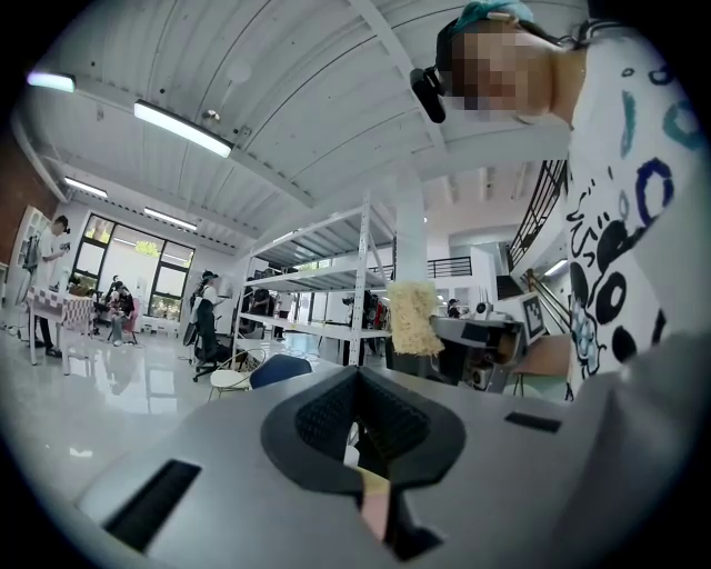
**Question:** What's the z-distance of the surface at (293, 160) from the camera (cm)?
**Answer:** 187 cm.

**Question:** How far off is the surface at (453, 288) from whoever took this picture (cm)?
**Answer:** 602 cm.

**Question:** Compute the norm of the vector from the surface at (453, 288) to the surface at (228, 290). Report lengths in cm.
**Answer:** 789 cm.

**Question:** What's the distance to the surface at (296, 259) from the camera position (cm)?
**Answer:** 240 cm.

